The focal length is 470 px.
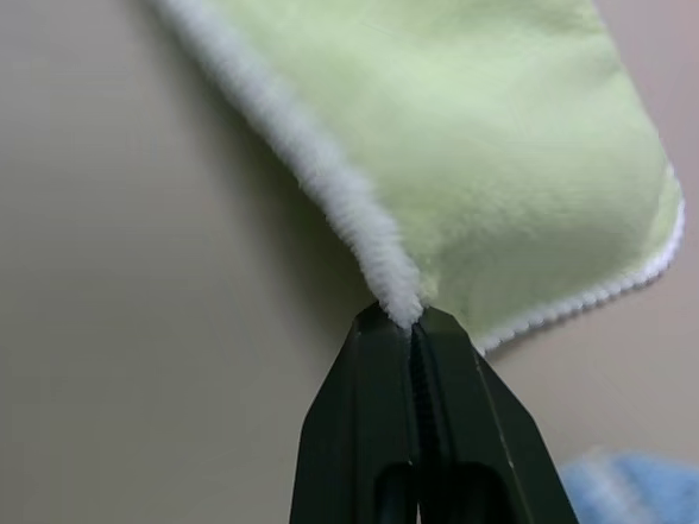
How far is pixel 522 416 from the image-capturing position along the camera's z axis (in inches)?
2.59

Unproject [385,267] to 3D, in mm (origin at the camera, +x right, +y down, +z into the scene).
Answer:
(7, 1, 85)

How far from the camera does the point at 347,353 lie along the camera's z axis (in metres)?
0.075

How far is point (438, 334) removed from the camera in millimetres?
75

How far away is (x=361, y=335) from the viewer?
76 mm

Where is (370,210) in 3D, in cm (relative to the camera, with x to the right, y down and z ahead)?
(0.4, -0.9, 8.5)

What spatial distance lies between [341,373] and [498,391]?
0.077 feet

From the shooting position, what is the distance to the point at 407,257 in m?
0.089

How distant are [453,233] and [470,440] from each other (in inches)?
1.74

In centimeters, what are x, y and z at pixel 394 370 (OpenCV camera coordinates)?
(0.7, 1.6, 6.9)

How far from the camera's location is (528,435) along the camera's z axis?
0.208ft

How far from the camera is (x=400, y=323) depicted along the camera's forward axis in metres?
0.080

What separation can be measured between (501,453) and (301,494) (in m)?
0.026

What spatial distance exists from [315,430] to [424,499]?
19 millimetres

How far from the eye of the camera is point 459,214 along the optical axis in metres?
0.095

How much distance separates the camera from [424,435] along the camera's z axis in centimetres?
6.5
